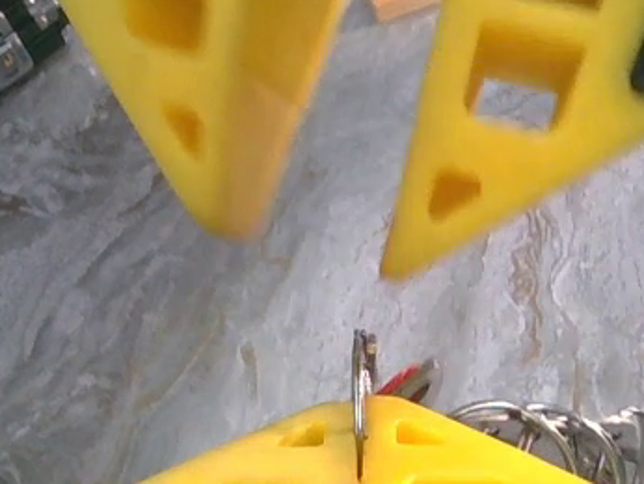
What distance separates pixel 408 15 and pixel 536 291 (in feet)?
0.64

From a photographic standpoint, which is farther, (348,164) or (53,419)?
(348,164)

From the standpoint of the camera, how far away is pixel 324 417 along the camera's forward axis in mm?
87

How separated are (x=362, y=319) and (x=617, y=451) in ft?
0.36

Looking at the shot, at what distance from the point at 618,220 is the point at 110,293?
9.17 inches

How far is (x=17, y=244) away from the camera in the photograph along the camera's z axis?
37.1 cm

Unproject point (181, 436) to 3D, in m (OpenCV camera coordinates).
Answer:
(-0.055, 0.076, 0.299)

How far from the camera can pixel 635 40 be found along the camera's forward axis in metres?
0.07

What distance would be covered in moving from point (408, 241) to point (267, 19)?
0.102 feet

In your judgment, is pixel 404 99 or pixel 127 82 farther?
pixel 404 99

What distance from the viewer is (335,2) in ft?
0.37

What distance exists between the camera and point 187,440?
0.30 m

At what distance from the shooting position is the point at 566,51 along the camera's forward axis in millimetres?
71

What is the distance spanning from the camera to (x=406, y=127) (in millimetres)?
372

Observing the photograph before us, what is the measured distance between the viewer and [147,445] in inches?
11.81

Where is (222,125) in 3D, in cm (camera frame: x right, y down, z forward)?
(-1.1, -1.3, 8.3)

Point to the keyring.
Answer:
[360,375]

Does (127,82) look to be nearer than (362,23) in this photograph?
Yes
